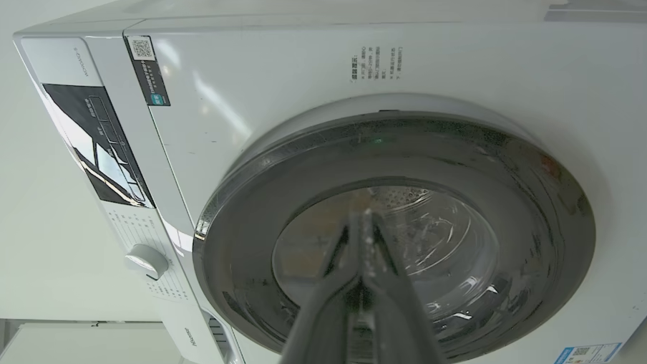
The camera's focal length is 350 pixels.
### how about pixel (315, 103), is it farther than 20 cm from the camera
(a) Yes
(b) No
(a)

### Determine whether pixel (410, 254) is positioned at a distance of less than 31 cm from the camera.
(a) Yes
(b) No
(b)

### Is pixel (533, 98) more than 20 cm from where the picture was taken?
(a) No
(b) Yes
(b)

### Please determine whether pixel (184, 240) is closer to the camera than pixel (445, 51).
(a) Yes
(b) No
(b)

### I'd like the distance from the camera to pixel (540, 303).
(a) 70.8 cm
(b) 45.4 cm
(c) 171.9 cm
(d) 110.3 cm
(b)

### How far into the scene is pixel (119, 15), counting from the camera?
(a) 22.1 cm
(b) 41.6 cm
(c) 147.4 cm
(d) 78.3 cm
(b)

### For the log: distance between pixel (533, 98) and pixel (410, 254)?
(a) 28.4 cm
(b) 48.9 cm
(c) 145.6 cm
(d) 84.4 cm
(a)

